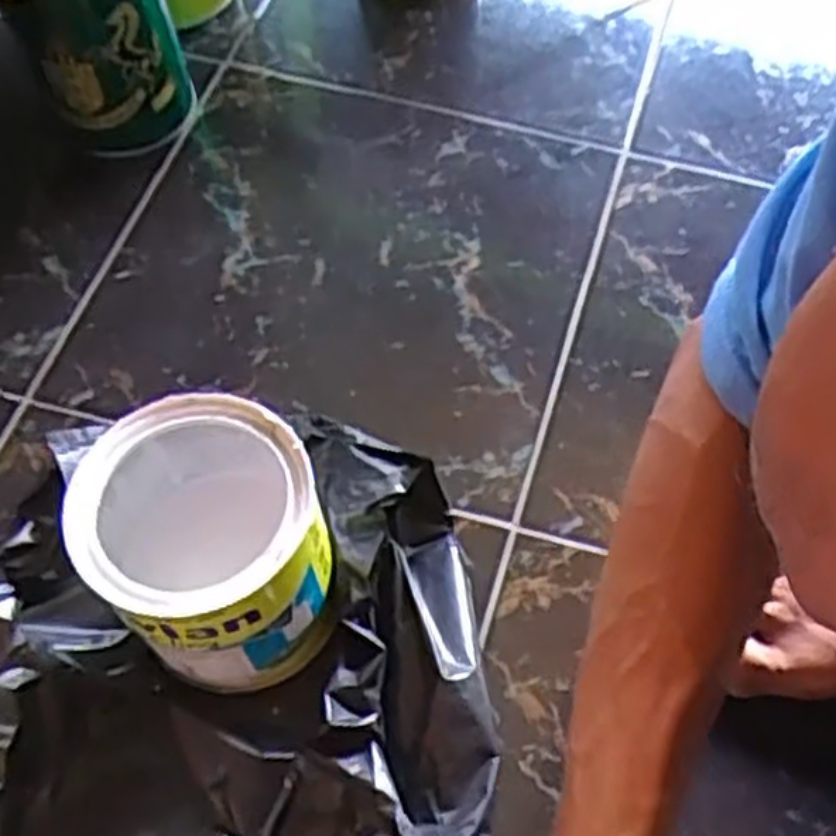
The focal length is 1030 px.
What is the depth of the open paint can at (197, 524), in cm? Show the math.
Edge pixels: (207, 391), (207, 690)
Physical size: about 14.5 cm
Size in the image = 690 - 391 = 299 px
Distance = focal length * physical size / size in the image = 1030 * 14.5 / 299 = 49.9 cm
